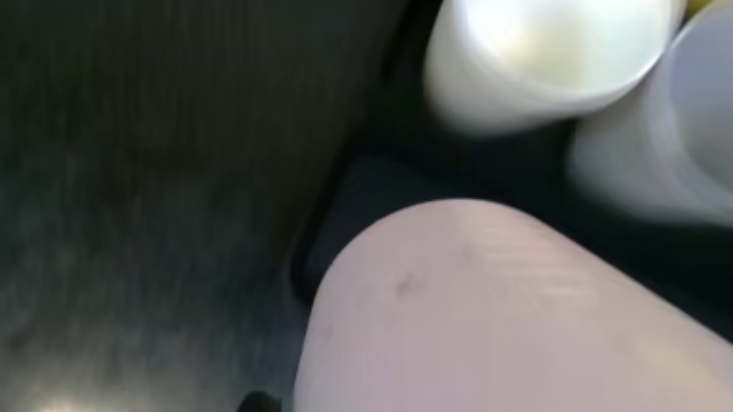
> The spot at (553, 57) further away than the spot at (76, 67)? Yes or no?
no
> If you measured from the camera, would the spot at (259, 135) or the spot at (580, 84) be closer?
spot at (580, 84)
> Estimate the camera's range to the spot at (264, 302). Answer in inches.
11.7
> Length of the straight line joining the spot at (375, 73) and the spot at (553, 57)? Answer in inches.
3.9
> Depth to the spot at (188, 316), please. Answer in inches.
11.4
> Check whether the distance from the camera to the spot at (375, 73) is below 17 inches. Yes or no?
yes
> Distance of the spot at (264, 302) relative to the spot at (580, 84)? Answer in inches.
6.5
